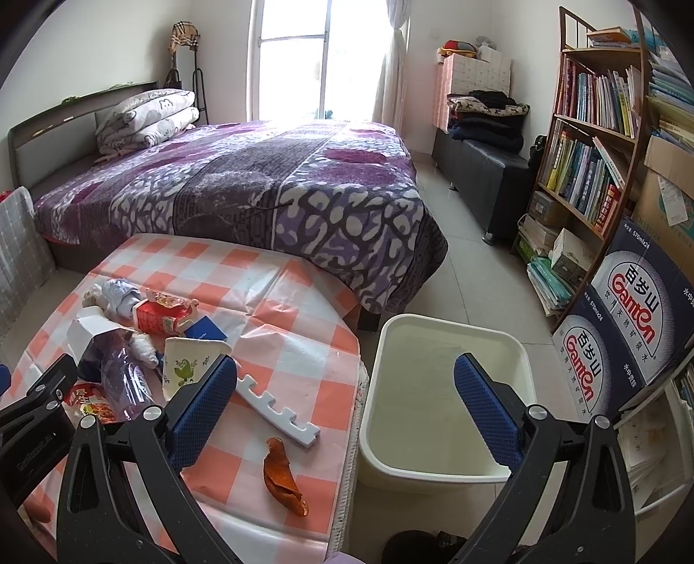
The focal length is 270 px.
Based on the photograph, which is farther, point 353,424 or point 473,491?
point 473,491

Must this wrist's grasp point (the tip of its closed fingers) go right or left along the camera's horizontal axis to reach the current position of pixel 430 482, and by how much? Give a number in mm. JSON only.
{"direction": "right", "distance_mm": 81}

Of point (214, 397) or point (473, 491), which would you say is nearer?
point (214, 397)

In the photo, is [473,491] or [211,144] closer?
[473,491]

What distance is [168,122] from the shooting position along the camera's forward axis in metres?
1.241

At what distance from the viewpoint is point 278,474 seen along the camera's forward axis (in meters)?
0.187

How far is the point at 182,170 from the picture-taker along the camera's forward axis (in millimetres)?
589

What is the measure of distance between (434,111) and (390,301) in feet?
6.962

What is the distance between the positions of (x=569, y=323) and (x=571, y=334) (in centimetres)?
3.6

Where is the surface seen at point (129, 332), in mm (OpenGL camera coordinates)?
(-285, -64, -259)

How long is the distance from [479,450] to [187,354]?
451 millimetres

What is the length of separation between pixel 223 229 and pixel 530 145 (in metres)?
1.692

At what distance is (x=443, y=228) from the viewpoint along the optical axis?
3.881ft

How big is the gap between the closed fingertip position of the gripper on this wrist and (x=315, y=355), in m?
0.195

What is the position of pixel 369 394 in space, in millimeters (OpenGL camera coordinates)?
(24, -120, -273)

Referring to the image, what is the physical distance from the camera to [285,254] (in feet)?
1.631

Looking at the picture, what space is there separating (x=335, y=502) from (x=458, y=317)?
0.667m

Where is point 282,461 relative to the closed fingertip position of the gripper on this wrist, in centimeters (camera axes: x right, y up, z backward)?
(-6.0, -12.7, -7.1)

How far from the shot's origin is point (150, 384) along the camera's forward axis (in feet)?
0.804

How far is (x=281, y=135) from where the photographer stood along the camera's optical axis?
1007mm

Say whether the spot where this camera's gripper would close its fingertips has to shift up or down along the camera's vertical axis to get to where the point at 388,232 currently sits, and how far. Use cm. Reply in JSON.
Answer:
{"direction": "up", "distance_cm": 12.7}

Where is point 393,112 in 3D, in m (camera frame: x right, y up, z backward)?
(0.395, 1.451, -1.918)

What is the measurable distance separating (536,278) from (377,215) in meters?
0.675

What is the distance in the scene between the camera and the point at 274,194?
48.7cm

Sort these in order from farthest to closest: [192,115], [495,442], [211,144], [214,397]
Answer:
[192,115] → [211,144] → [214,397] → [495,442]

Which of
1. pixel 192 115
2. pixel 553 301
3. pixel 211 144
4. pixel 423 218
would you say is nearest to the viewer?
pixel 423 218

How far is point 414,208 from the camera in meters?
0.491
